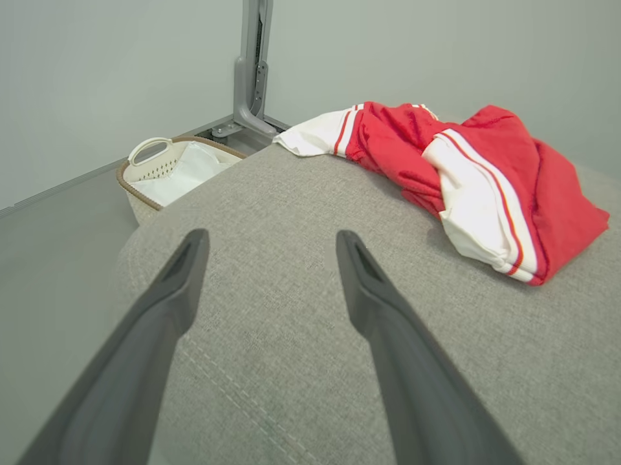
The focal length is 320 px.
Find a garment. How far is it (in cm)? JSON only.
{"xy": [482, 175], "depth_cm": 24.3}
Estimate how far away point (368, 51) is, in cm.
74.2
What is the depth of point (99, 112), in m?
0.679
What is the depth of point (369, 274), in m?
0.088
